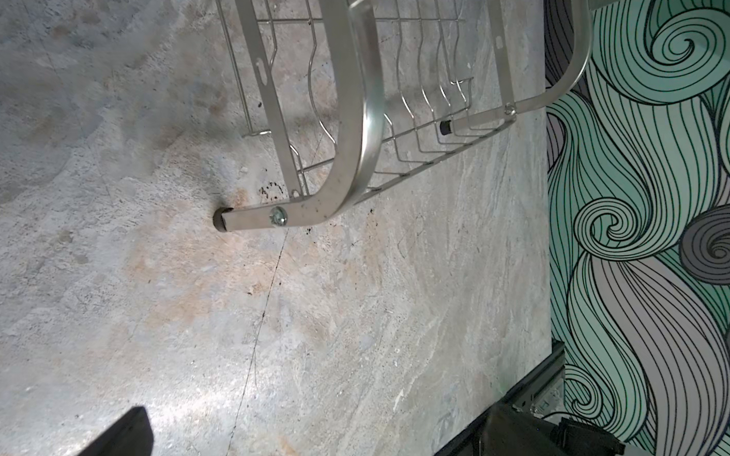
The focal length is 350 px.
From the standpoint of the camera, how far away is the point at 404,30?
1.259 ft

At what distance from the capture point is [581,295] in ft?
2.562

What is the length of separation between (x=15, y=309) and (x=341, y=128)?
0.575 ft

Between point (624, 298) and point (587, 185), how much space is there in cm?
21.3

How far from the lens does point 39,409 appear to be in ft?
0.506

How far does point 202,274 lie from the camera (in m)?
0.217

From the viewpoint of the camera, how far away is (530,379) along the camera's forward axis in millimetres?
653

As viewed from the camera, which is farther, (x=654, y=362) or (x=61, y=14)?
(x=654, y=362)

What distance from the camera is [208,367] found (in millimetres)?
221

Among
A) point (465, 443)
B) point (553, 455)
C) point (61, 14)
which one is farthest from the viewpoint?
point (465, 443)

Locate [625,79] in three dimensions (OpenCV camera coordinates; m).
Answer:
(0.476, -0.259, 0.716)

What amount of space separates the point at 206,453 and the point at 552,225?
0.780 metres

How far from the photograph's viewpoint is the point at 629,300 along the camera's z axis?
73.6cm

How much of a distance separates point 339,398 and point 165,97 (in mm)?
264

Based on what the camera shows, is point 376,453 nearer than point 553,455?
No

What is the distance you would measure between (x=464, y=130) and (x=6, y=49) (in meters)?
0.454

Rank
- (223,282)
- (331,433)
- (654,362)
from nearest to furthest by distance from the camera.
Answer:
(223,282)
(331,433)
(654,362)

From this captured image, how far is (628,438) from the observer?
753 millimetres

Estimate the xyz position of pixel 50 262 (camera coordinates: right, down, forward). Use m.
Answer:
(-0.159, 0.016, 0.156)

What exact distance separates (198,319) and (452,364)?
1.118ft

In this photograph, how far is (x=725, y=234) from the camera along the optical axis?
2.150 feet

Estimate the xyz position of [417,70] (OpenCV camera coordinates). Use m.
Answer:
(0.056, -0.167, 0.404)

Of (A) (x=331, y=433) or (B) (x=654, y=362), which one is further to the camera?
(B) (x=654, y=362)
